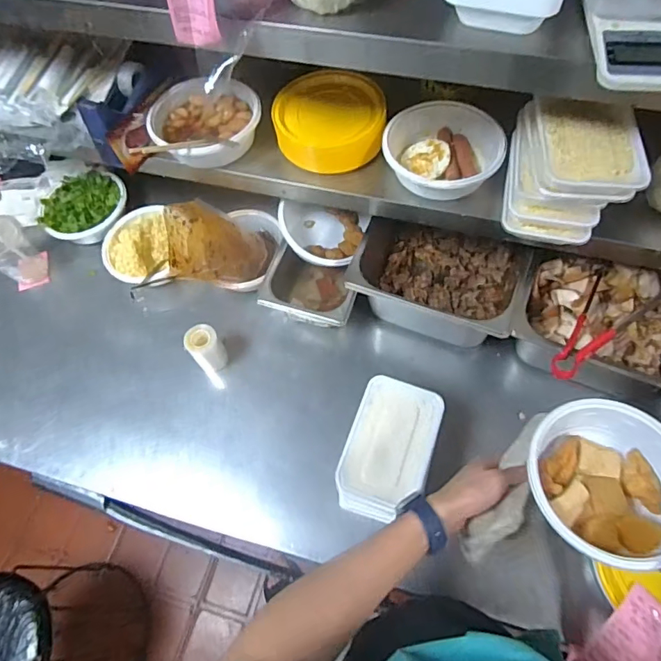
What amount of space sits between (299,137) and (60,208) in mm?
567

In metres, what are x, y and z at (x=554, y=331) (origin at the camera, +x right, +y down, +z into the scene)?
(0.365, 0.000, 0.800)

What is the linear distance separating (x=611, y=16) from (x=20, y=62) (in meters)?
0.93

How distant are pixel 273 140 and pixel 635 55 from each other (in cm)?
52.0

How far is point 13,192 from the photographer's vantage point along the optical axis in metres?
1.04

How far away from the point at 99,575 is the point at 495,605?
44.87 inches

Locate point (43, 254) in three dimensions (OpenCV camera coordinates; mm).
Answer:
(-584, -158, 1033)

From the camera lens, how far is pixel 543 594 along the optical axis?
69.6 centimetres

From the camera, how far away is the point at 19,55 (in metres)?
0.87

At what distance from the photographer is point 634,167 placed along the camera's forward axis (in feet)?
1.78

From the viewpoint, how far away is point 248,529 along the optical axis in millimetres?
775

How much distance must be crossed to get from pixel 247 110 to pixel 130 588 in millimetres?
1322

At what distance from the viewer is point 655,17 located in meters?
0.44

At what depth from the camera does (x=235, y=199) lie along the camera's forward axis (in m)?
1.12

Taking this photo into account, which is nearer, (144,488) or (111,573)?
(144,488)

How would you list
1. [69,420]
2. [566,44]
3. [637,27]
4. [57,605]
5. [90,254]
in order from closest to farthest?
[637,27] < [566,44] < [69,420] < [90,254] < [57,605]

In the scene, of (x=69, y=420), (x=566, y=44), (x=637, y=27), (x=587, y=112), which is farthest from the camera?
(x=69, y=420)

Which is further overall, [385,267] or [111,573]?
[111,573]

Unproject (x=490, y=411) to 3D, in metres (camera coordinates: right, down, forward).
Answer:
(0.271, 0.135, 0.843)

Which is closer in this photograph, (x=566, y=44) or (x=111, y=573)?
(x=566, y=44)

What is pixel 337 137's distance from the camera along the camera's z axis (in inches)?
29.13

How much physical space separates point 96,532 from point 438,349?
1308mm

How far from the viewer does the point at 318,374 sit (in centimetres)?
88.4
